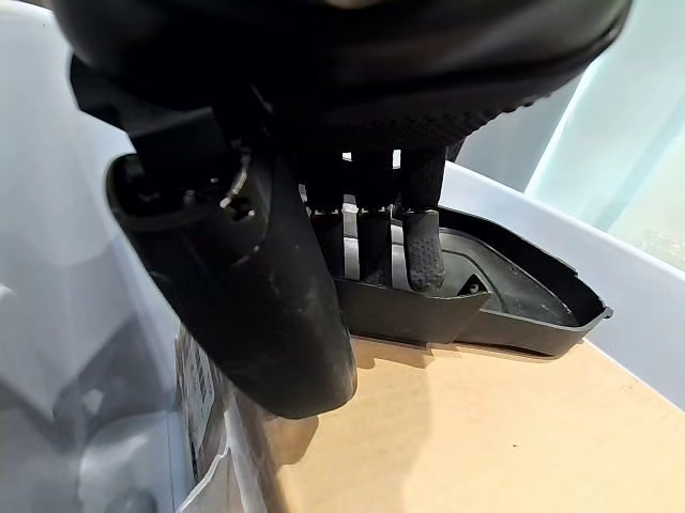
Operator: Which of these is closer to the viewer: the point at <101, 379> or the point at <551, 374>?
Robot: The point at <551, 374>
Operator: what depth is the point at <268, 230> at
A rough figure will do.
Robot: Approx. 6 centimetres
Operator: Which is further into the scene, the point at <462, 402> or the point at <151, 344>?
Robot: The point at <151, 344>
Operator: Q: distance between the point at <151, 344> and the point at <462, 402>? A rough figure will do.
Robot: Approx. 23 centimetres
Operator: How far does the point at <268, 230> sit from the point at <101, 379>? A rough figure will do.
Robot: Approx. 26 centimetres
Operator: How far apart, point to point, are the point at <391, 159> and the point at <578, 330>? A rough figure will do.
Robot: Approx. 13 centimetres
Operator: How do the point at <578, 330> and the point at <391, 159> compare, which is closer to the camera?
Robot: The point at <391, 159>
